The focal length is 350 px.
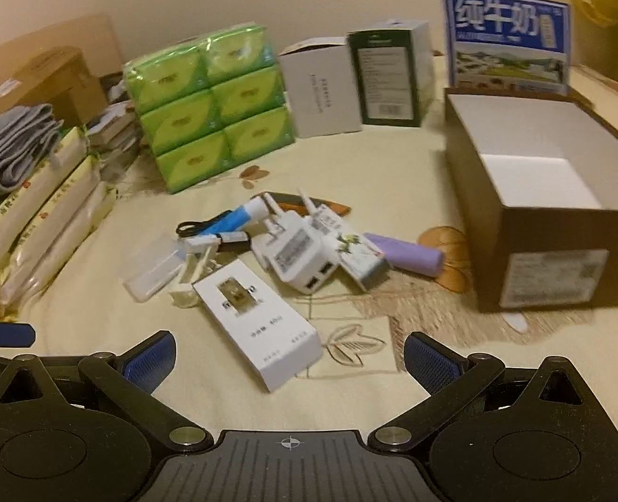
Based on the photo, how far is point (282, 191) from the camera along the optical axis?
1.765ft

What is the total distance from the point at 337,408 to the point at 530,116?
1.716 ft

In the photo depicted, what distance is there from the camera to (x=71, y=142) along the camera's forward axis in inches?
20.64

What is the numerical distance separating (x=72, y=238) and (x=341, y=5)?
116.9 centimetres

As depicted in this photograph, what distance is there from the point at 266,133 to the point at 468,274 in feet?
1.510

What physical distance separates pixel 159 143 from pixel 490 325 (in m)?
0.562

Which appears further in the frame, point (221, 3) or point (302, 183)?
point (221, 3)

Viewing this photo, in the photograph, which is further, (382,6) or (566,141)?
(382,6)

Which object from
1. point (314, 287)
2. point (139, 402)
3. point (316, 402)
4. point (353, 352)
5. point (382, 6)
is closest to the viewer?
point (139, 402)

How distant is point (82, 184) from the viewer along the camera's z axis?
55.5cm

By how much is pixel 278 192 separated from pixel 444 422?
0.500 metres

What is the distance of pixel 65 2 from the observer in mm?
1017

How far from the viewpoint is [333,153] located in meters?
0.616

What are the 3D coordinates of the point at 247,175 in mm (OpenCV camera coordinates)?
(-108, -132, 602)

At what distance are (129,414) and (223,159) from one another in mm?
612

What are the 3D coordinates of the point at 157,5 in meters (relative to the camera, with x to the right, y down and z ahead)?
(-0.605, -1.010, 1.081)

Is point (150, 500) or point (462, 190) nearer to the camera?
point (150, 500)

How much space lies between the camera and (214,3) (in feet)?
3.535

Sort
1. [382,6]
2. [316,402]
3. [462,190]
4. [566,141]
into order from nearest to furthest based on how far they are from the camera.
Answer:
[316,402]
[462,190]
[566,141]
[382,6]

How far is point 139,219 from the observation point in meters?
0.566

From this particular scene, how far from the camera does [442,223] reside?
41.4cm

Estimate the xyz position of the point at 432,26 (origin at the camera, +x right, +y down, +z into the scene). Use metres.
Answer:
(0.478, -0.843, 1.068)

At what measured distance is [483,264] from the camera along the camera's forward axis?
29.1 cm
